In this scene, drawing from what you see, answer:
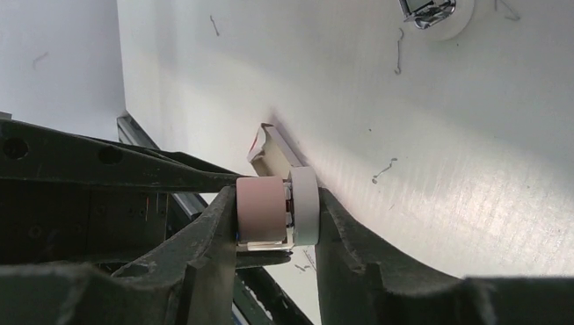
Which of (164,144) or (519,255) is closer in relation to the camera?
(519,255)

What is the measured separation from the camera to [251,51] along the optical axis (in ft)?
0.947

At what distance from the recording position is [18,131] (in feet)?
0.442

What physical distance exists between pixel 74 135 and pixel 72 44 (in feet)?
1.917

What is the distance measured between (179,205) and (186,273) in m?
0.437

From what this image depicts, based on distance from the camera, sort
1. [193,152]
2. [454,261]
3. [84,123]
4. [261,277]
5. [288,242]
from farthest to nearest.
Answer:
[84,123]
[193,152]
[261,277]
[454,261]
[288,242]

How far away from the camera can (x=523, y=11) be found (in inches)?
5.25

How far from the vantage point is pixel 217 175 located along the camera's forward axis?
16.9 cm

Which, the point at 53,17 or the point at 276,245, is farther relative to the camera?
the point at 53,17

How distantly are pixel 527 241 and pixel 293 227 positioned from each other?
0.314ft

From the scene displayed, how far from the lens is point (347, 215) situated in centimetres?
11.2

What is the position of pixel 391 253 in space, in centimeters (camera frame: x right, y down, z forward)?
(2.3, 2.0, 8.6)

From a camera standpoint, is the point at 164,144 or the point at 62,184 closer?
the point at 62,184

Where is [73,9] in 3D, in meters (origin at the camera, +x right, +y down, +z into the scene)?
(-0.350, -0.251, 0.602)

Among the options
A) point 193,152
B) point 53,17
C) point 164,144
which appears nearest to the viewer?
point 193,152

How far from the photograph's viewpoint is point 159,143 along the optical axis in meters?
0.535

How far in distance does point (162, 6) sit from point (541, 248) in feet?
1.401

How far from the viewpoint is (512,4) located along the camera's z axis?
0.445ft

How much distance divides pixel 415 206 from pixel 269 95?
139mm

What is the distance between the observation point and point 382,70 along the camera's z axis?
0.624ft

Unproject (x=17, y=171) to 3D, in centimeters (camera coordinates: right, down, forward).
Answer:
(-9.7, 0.3, 13.4)

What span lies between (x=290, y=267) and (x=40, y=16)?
1.889 feet

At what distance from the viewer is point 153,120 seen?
536mm
